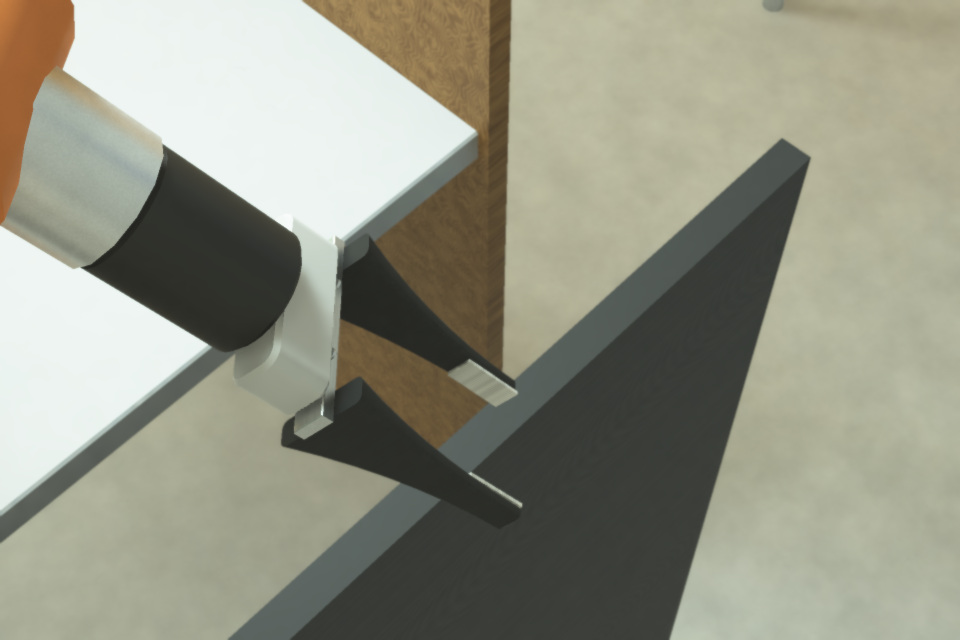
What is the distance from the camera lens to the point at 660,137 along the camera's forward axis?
1841mm

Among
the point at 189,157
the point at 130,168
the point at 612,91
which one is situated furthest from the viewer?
the point at 612,91

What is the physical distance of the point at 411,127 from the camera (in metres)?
1.025

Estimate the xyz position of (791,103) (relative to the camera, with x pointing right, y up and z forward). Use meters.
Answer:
(0.391, 0.272, 1.871)

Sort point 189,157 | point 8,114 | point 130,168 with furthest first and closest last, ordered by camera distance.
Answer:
point 189,157, point 130,168, point 8,114

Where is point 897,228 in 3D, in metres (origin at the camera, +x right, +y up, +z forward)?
(0.494, 0.108, 1.766)

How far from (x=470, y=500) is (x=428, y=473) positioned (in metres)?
0.026

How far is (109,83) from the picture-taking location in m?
1.047

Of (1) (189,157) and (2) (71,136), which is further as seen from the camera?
(1) (189,157)

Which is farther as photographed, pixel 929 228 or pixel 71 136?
pixel 929 228

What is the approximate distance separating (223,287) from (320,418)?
58 mm

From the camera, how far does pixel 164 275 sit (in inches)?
19.62

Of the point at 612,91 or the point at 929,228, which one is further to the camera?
the point at 612,91

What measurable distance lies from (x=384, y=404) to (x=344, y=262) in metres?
0.068

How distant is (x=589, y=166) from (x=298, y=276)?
1.317m

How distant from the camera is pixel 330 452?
21.61 inches

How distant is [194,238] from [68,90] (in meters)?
0.063

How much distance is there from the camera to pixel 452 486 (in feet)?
1.880

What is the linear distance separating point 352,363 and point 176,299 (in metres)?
1.013

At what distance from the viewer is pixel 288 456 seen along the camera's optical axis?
1.601 metres

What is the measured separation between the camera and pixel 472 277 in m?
1.178

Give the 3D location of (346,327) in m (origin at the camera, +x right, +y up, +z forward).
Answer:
(-0.131, -0.007, 1.463)

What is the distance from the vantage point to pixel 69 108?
46.9 centimetres
